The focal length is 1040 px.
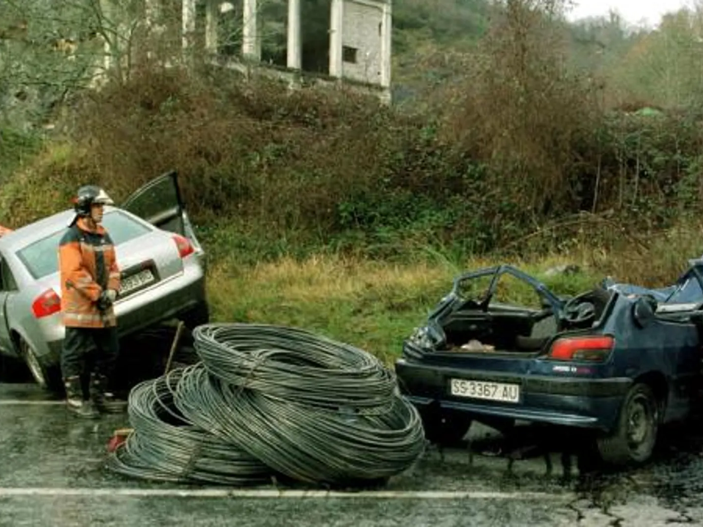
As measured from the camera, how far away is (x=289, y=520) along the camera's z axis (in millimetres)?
5734

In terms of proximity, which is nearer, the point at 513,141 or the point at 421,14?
the point at 513,141

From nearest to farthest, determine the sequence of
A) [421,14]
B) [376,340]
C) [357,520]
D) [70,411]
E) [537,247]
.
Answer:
[357,520], [70,411], [376,340], [537,247], [421,14]

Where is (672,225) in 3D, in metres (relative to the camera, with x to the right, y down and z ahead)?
(5.01, -0.59, 16.20)

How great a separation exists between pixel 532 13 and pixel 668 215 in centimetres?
403

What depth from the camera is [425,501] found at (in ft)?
20.4

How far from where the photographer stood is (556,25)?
17.4m

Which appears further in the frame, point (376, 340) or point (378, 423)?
point (376, 340)

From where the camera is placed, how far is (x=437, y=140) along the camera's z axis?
1921 centimetres

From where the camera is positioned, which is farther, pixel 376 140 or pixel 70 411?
pixel 376 140

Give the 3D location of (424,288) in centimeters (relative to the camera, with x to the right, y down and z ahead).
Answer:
(96, 32, 1370)

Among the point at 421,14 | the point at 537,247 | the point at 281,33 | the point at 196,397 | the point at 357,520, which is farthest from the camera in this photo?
the point at 421,14

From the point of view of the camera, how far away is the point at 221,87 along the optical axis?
63.3ft

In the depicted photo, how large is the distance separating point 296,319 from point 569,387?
21.7 ft

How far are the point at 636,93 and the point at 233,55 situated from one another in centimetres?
900

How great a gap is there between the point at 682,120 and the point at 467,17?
14319 millimetres

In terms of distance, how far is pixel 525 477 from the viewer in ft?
22.5

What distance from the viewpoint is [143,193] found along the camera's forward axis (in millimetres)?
11476

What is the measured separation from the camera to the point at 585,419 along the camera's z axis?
267 inches

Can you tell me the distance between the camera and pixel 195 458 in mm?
6536

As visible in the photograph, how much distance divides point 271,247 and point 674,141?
288 inches

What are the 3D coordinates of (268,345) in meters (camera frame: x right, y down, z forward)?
(-0.57, 0.57, 7.24)

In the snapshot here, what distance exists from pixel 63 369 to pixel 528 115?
10403 millimetres
